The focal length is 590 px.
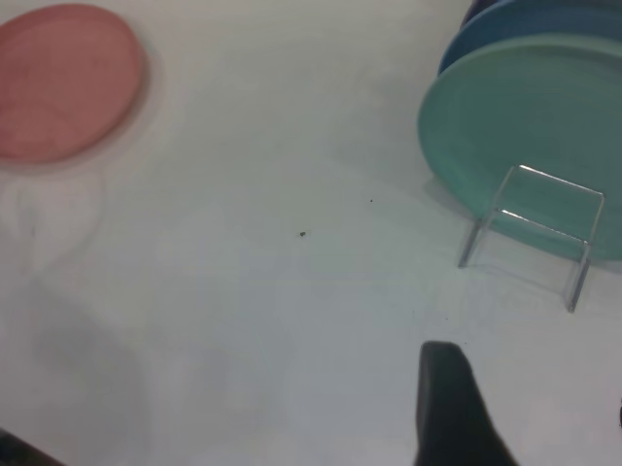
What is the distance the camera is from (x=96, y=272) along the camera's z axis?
52.6 cm

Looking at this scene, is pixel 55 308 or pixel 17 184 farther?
pixel 17 184

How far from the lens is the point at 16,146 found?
591 millimetres

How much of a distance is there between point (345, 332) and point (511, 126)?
197 mm

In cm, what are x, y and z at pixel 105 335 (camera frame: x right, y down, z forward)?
(-16.8, 8.2, 49.7)

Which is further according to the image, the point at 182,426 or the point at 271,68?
the point at 271,68

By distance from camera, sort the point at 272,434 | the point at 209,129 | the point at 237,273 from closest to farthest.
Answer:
1. the point at 272,434
2. the point at 237,273
3. the point at 209,129

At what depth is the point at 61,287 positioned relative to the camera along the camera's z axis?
524 mm

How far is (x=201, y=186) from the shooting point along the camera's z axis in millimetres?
549

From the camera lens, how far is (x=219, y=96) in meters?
0.59

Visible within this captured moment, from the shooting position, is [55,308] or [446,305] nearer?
[446,305]

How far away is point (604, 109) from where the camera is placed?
343 millimetres

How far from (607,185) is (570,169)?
0.03 meters

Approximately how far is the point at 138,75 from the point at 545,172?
408 mm

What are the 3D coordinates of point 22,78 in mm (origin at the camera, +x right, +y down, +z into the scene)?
(-299, -169, 629)

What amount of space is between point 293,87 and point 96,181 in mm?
210

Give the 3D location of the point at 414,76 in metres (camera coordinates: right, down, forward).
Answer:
(0.103, -0.155, 0.567)

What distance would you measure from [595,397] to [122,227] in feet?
1.34

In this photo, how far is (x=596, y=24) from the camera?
316 millimetres

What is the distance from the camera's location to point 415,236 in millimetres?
495

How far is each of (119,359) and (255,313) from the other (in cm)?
11.7

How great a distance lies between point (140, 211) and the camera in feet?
1.79

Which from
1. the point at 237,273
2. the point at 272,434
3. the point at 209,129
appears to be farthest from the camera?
the point at 209,129
